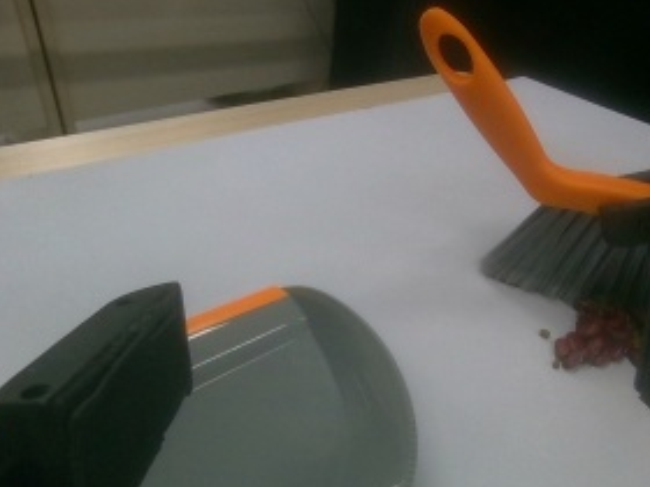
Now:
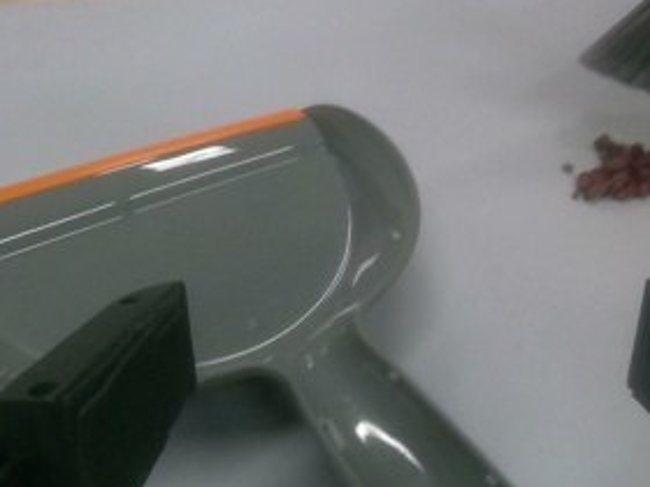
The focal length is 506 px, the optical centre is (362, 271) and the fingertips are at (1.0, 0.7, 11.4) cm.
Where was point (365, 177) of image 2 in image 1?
[353, 363]
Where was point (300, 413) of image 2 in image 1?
out of view
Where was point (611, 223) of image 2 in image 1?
[595, 389]
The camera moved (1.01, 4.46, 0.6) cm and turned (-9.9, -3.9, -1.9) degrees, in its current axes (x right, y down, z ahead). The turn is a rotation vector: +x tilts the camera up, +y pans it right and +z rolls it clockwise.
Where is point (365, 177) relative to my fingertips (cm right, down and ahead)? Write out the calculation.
Match in image 1: (353, 363)
Lens distortion: small
With the camera's turn undone = (353, 363) rotated by (9.9, 3.9, 1.9) degrees = (386, 275)
Shift in y = 275 - 177 = 98 px
Pixels from centre = 275 - 271 = 4 px
Depth = (focal length × move down - pixels from centre × move ahead) / shift = (506 × 4.46 - 4 × 0.6) / 98 = (2256.76 - 2.4) / 98 = 2254.36 / 98 = 23.0 cm
Right of the camera = (x - centre x) × depth / focal length = (365 - 362) × 23.0 / 506 = 0.1 cm
Down from the camera = (y - centre y) × depth / focal length = (177 - 271) × 23.0 / 506 = -4.3 cm
Offset = (right, down, depth) - fingertips = (0.1, -4.3, 23.0) - (1.0, 0.7, 11.4) = (-0.9, -5.0, 11.6) cm
Would the fingertips close on that exact spot? no
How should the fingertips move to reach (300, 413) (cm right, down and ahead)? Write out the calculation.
Match in image 1: out of view, so can't triangulate
Estimated depth ≈ 15.7 cm
Right of the camera = (x - centre x) × depth / focal length = (300 - 362) × 15.7 / 506 = -1.9 cm
Down from the camera = (y - centre y) × depth / focal length = (413 - 271) × 15.7 / 506 = 4.4 cm
Offset = (right, down, depth) - fingertips = (-1.9, 4.4, 15.7) - (1.0, 0.7, 11.4) = (-2.9, 3.7, 4.3) cm
Would the fingertips close on that exact spot? no
